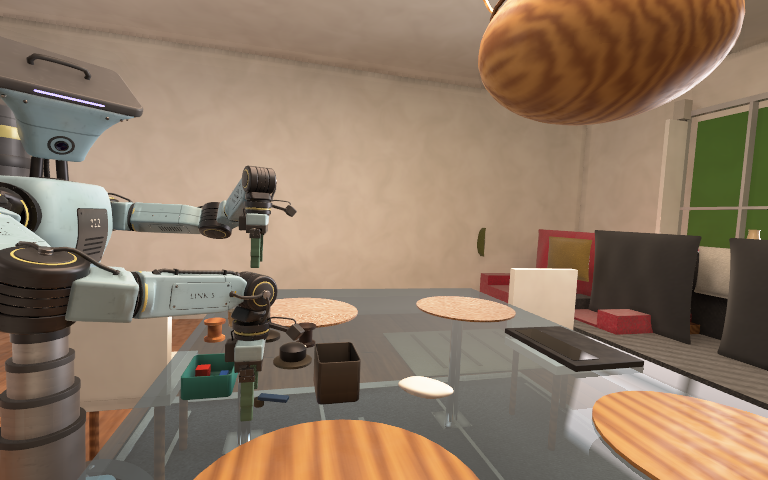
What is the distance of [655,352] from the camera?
2.334m

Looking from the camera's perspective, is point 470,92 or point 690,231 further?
point 470,92

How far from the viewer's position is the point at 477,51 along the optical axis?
3.515 m

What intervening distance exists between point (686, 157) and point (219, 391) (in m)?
4.442

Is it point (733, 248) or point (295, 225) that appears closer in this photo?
point (733, 248)

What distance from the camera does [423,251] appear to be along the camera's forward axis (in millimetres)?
4451

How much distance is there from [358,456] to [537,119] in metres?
1.213

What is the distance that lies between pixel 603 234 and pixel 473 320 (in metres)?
2.379

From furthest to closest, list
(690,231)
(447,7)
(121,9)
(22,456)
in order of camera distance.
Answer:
(690,231) > (121,9) > (447,7) > (22,456)

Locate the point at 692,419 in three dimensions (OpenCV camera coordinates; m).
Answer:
(0.643, 0.374, 0.765)

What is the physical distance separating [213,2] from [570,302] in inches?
134.55

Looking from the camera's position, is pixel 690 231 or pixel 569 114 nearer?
pixel 569 114

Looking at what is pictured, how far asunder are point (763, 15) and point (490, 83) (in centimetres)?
308.8

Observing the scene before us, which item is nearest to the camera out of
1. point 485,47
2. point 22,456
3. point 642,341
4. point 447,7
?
point 22,456

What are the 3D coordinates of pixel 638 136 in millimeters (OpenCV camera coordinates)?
(2901, -1180, 4183)

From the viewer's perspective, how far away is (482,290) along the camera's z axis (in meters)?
4.505

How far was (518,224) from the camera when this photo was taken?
15.617 ft

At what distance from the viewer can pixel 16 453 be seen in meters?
0.807

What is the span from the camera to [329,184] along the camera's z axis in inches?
161.63

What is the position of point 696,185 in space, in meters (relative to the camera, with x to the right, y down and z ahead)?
(2.973, -0.519, 3.491)

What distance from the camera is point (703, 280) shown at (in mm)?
2685

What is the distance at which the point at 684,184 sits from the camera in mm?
3574

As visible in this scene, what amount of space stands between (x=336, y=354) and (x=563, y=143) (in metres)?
4.928
